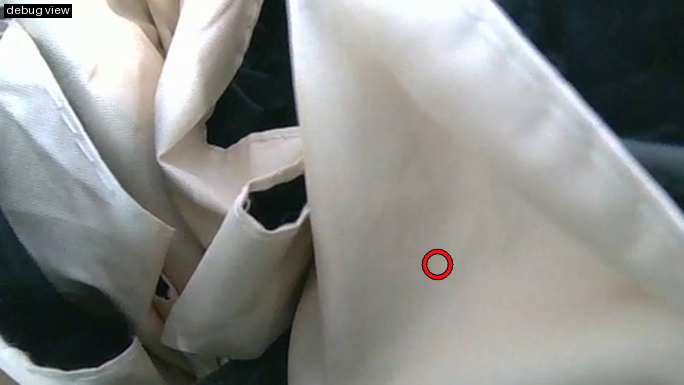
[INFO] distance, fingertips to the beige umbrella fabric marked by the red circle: 7.1 centimetres
